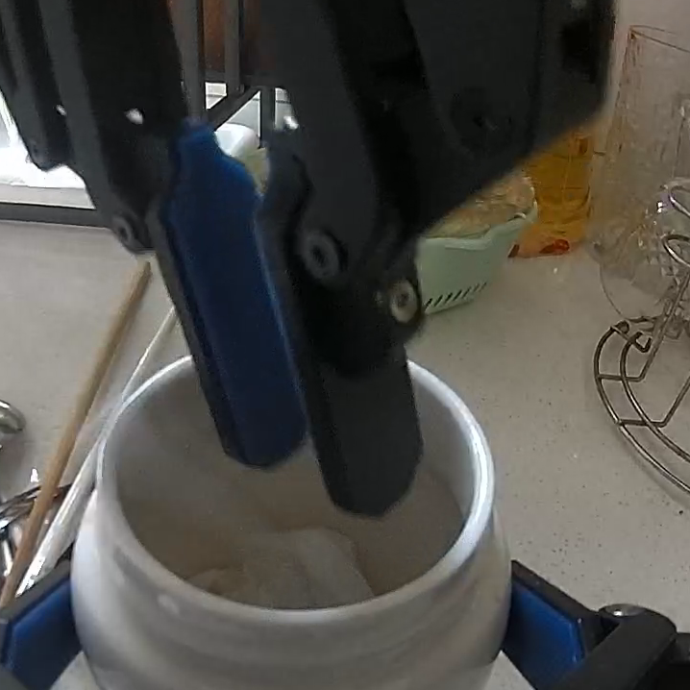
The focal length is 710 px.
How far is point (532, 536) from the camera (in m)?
0.266
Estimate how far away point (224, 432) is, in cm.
12.7
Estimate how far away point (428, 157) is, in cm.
6.7
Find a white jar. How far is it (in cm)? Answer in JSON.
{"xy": [277, 655], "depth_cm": 8.5}
